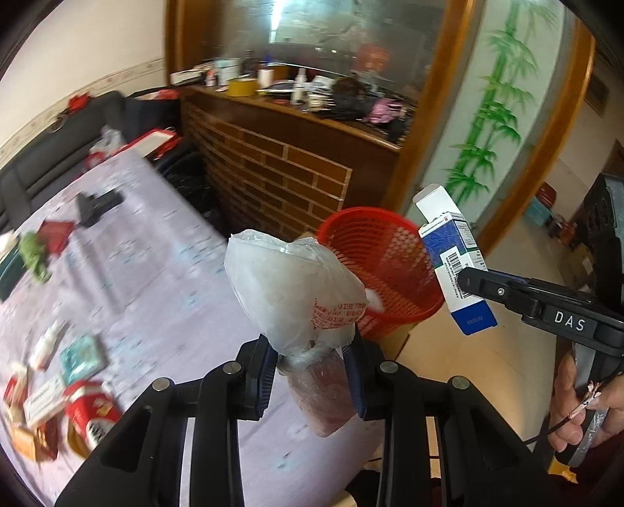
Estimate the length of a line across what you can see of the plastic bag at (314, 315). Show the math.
Physical span ~ 4.0 cm
Endpoints: (269, 341), (364, 289)
Span in the image = sqrt((364 - 269)**2 + (341 - 289)**2) = 108 px
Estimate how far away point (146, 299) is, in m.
0.265
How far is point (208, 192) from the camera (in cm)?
97.2
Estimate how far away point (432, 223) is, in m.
0.160
